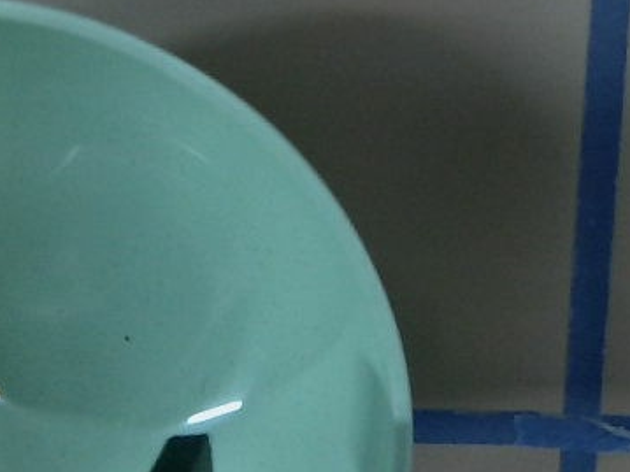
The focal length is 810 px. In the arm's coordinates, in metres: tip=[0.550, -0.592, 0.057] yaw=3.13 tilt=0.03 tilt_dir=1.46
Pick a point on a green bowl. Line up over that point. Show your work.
Green bowl: at (90, 265)
Where the gripper would land: (442, 346)
Gap right in the picture ≈ -0.085 m
Gap up in the picture ≈ 0.027 m
Picture right, in the arm's axes = (cos(yaw), sin(yaw)) = (cos(3.13), sin(3.13)) = (-1.000, 0.012)
Picture up, in the arm's axes = (-sin(yaw), cos(yaw)) = (-0.012, -1.000)
Move = gap right × picture right + gap up × picture up = -0.085 × (-1.000, 0.012) + 0.027 × (-0.012, -1.000) = (0.085, -0.028) m
New position = tip + move = (0.550, -0.592) + (0.085, -0.028) = (0.635, -0.620) m
Distance to move = √(0.085² + (-0.028)²) = 0.089 m
Lined up before the move (within 0.02 m)? 0.089 ≥ 0.02, so no
